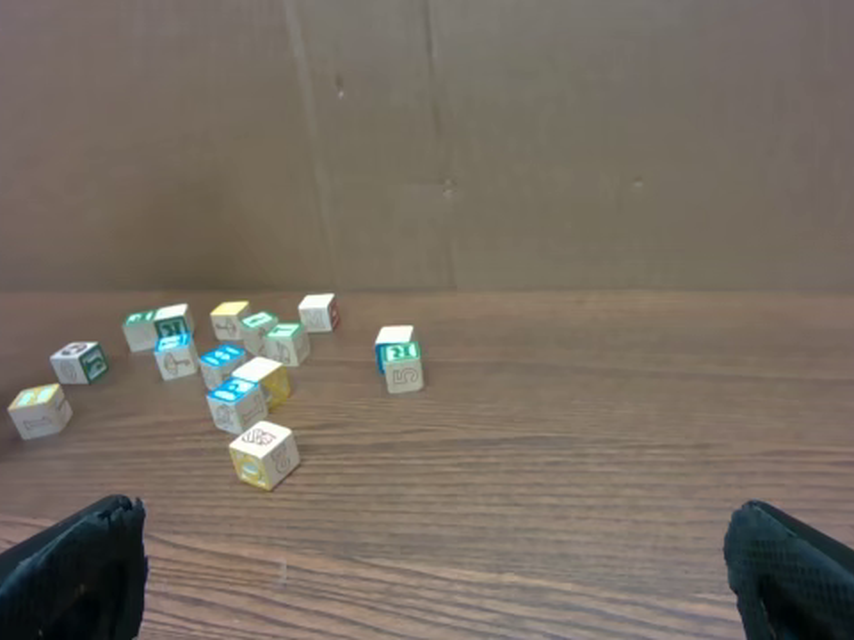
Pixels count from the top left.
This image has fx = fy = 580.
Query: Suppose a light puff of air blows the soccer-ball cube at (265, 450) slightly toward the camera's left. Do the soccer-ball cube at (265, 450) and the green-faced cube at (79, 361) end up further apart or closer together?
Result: closer together
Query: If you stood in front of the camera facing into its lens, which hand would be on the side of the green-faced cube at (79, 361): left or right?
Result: right
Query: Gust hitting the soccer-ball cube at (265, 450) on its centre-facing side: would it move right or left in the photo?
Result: left
